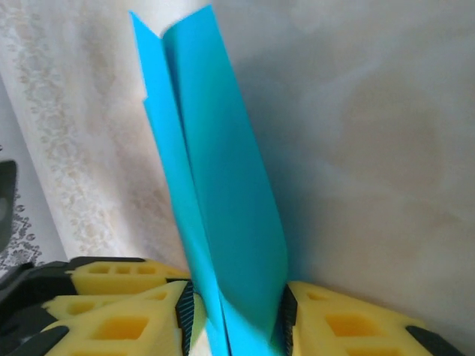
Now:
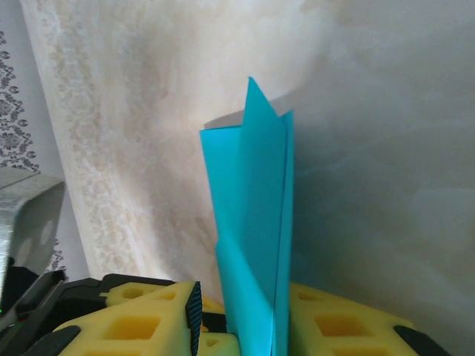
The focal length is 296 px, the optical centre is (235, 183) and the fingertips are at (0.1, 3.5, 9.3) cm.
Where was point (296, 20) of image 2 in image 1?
out of view
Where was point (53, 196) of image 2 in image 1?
[3, 175]
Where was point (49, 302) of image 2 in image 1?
[15, 282]
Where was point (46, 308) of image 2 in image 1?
[11, 286]
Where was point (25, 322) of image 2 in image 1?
out of view
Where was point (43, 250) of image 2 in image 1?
[1, 229]
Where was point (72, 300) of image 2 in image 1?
[37, 278]
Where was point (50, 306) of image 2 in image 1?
[15, 284]
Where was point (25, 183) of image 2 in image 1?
out of view
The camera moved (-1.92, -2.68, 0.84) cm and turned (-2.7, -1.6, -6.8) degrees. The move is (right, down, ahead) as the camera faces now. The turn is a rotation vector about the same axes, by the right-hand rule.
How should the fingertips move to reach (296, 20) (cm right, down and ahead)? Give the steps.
In image 1: out of view, so can't triangulate
Depth ~ 8.0 cm
Right of the camera = (x - centre x) * depth / focal length = (296 - 235) * 8.0 / 296 = 1.6 cm
Down from the camera = (y - centre y) * depth / focal length = (20 - 183) * 8.0 / 296 = -4.4 cm
From the fingertips = (right, down, depth) - fingertips = (1.6, -4.4, 8.0) - (0.1, 3.5, 9.3) = (1.5, -7.9, -1.3) cm
Is that point where the fingertips would close? no
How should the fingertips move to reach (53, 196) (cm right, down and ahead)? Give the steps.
In image 1: (3, 175)
Lens distortion: small
Without the rotation = (3, 175) rotated by (2.7, 1.6, 6.8) degrees = (18, 135)
Shift in y = 135 - 196 = -61 px
Pixels from centre = 135 - 183 = -48 px
Depth = (focal length * move down - pixels from centre * move ahead) / shift = (296 * (-2.68) - (-48) * 0.84) / (-61) = (-793.28 - (-40.32)) / (-61) = -752.96 / (-61) = 12.3 cm
Right of the camera = (x - centre x) * depth / focal length = (53 - 235) * 12.3 / 296 = -7.6 cm
Down from the camera = (y - centre y) * depth / focal length = (196 - 183) * 12.3 / 296 = 0.5 cm
From the fingertips = (right, down, depth) - fingertips = (-7.6, 0.5, 12.3) - (0.1, 3.5, 9.3) = (-7.7, -3.0, 3.0) cm
Is that point where the fingertips would close? no
